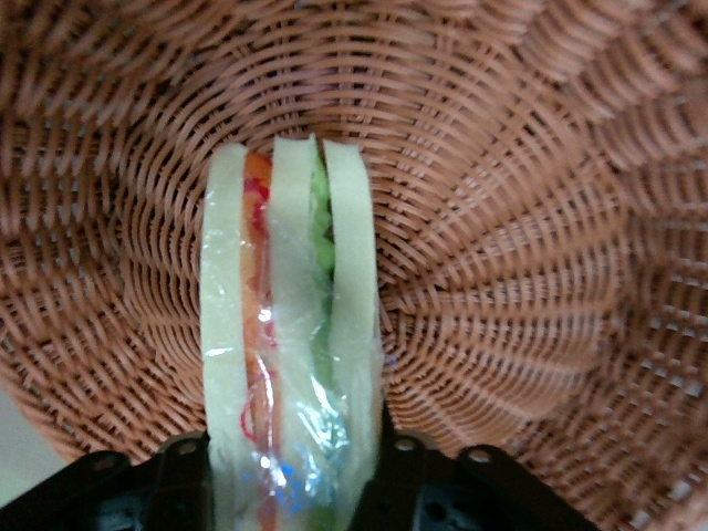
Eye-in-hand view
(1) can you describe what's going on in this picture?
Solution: a plastic-wrapped sandwich with white bread and red, orange and green fillings is held up by a black gripper. behind it is the inside of a brown woven basket, which fills most of the view. a bit of a pale surface shows at the lower left.
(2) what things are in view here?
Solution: there's a wrapped sandwich, a brown wicker basket, a black gripper and a bit of pale surface in the corner.
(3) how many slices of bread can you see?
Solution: three slices
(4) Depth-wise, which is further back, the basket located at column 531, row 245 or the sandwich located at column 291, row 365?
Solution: The basket.
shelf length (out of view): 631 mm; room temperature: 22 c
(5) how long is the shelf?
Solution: the shelf is 631 mm long.
